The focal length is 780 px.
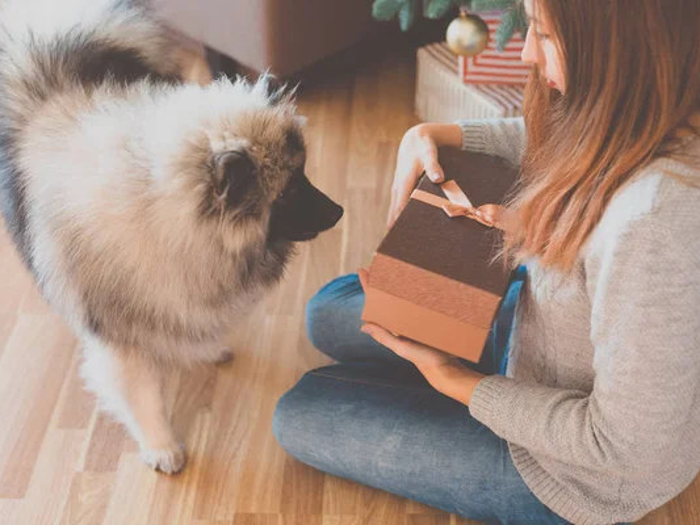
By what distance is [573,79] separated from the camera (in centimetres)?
88

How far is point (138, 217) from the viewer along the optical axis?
112 centimetres

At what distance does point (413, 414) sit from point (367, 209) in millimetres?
784

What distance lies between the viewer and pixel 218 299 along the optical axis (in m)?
1.27

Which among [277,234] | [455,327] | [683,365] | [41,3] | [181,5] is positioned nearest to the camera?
[683,365]

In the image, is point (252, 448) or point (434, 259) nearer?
point (434, 259)

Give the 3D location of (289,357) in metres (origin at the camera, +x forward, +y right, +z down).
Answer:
(1.68, -0.13, 0.20)

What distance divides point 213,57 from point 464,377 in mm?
1541

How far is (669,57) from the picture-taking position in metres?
0.81

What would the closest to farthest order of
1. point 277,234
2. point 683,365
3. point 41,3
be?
point 683,365 → point 277,234 → point 41,3

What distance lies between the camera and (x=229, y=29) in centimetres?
214

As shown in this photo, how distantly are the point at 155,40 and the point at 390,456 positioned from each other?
910 millimetres

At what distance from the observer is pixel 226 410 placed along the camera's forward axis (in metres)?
1.59

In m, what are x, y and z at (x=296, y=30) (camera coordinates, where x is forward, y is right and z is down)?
(2.10, -0.14, -0.62)

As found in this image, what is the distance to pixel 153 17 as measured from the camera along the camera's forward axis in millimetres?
1580

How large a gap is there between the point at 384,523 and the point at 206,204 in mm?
671

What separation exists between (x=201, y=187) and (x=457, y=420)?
1.86 feet

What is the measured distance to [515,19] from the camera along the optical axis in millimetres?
1667

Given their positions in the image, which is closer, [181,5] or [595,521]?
[595,521]

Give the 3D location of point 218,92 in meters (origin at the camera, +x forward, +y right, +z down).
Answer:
(1.19, -0.20, -0.26)

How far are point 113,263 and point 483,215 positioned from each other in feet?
1.81

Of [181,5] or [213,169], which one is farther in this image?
[181,5]

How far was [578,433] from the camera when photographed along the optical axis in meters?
1.00
